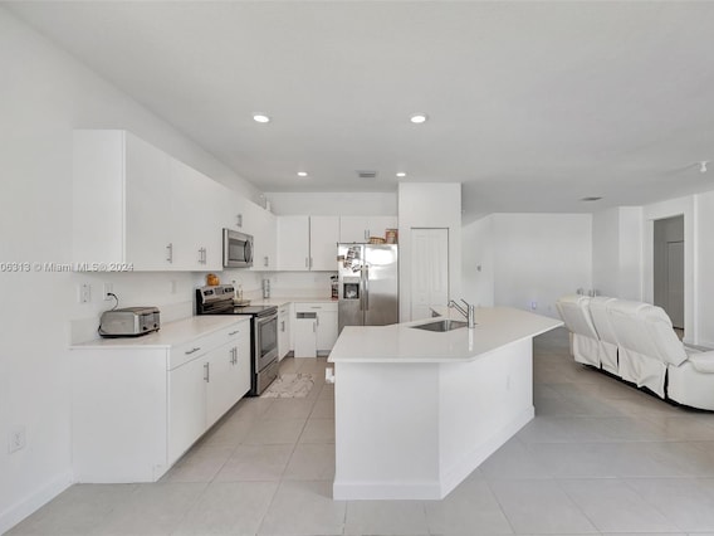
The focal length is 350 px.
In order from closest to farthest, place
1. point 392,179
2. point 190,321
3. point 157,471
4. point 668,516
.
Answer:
point 668,516 → point 157,471 → point 190,321 → point 392,179

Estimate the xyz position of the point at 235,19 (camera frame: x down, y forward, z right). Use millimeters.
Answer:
(-1266, 1821, -614)

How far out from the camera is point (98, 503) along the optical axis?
2.08 metres

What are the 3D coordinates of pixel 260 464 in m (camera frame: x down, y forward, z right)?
(1.35, 2.45, -0.66)

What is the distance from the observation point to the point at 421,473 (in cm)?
205

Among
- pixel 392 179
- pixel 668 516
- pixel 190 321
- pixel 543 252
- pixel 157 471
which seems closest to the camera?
pixel 668 516

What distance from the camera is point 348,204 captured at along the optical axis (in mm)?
5776

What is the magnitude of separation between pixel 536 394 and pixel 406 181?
10.3 feet

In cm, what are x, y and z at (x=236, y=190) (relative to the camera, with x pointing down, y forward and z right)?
(-103, 475, -158)

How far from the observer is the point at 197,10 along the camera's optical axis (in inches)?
69.5

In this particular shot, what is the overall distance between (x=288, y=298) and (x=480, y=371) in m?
3.72

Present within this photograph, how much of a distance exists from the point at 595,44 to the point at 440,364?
6.58 ft

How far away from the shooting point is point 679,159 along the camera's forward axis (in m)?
3.78

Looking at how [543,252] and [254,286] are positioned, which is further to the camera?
[543,252]

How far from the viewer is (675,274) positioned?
278 inches

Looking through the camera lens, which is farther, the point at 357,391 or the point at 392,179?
the point at 392,179

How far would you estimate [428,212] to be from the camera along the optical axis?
16.6 feet

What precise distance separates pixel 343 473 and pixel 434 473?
53 centimetres

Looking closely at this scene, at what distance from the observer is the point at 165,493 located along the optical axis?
215cm

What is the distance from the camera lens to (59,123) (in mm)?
2185

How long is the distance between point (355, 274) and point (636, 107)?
11.6 feet

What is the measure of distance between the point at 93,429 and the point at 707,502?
365cm

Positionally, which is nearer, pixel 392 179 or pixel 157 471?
pixel 157 471
